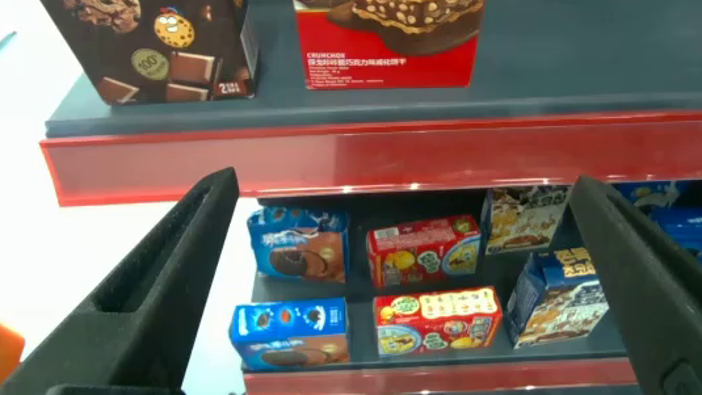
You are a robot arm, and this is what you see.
Prompt: Where along the depth axis is the brown box at (147, 29), counting from the camera? Tell me briefly.
Response: The brown box at (147, 29) sits about 8.5 inches away.

Prompt: Locate a red box and estimate the distance from the camera (inches).
Response: (390, 22), 8.8 inches

Prompt: Depth to the surface at (274, 64), please. Tell me briefly.
Response: I'd estimate 10.5 inches.

Prompt: The surface at (295, 139) is less than 6 inches from camera, true?
Response: No.

